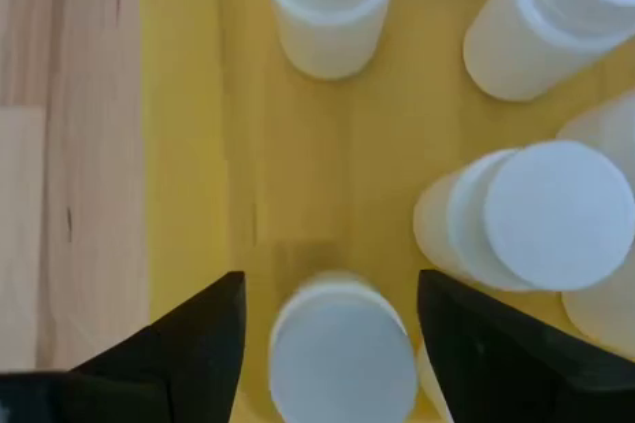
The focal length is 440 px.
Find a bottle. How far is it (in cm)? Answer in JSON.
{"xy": [341, 366], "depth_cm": 10.4}
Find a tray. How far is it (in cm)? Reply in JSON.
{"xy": [267, 143], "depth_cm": 18.1}
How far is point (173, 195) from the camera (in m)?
0.183
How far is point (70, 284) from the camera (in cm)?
18.4
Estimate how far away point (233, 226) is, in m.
0.180
